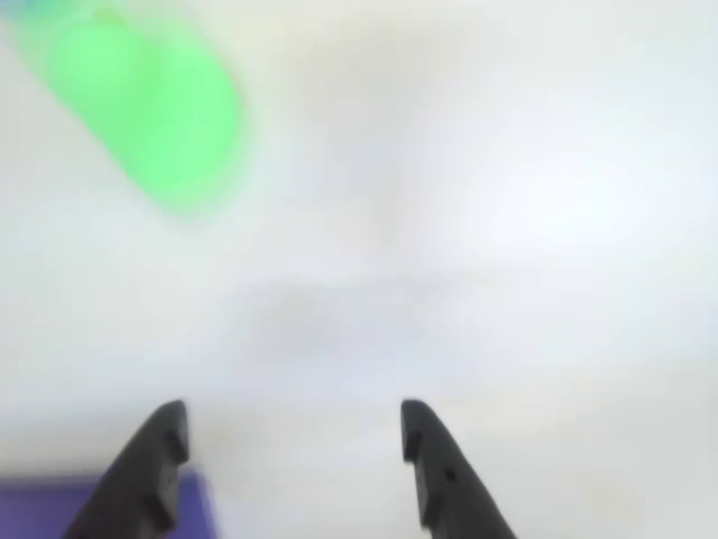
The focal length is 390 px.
Is the camera more than 27 cm away from the spot at pixel x=493, y=226? True or false?
False
Is the camera more than 14 cm away from the spot at pixel x=392, y=85? True or false?
True
Is the camera more than 9 cm away from the spot at pixel x=273, y=115? True or false?
True
Is the camera more than 7.7 cm away from the spot at pixel x=701, y=329? True or false?
True
Is the camera more than 10 cm away from the spot at pixel x=641, y=502? True or false?
True
Is the camera more than 10 cm away from the spot at pixel x=470, y=392? True or false?
True
how far between the spot at pixel x=641, y=502 and the spot at pixel x=493, y=226
Give it in cm.
13.5
